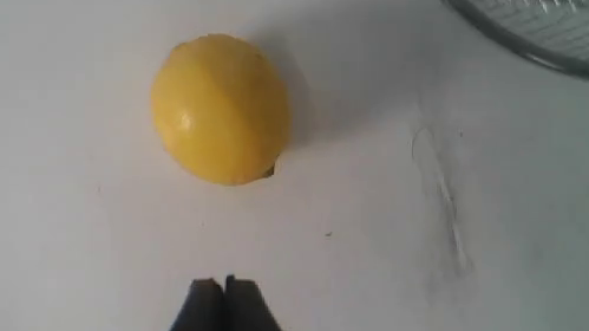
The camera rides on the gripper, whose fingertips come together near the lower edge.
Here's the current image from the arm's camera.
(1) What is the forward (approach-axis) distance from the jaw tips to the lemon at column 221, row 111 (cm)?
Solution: 11.7
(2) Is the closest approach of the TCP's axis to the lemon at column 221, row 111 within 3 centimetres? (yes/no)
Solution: Yes.
